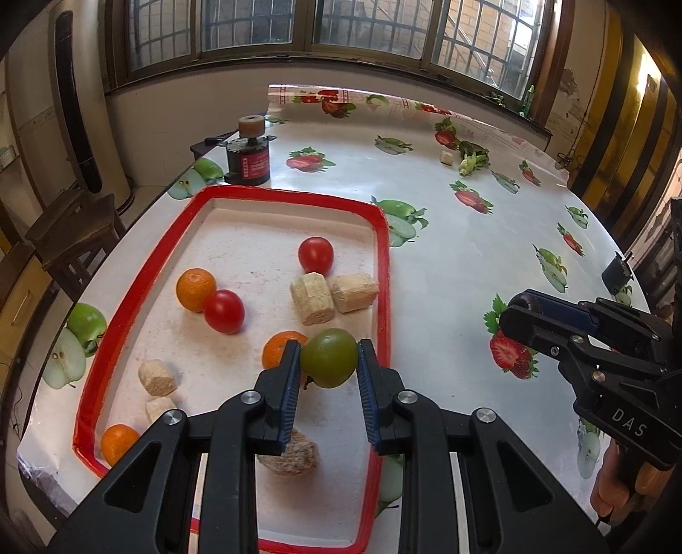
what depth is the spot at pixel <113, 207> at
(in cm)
~73.9 centimetres
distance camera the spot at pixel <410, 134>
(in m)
~0.506 metres
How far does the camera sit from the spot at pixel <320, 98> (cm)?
~42.4 centimetres
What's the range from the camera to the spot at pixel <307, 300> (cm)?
~19.2 centimetres
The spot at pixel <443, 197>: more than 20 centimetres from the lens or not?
yes
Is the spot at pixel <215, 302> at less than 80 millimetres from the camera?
no
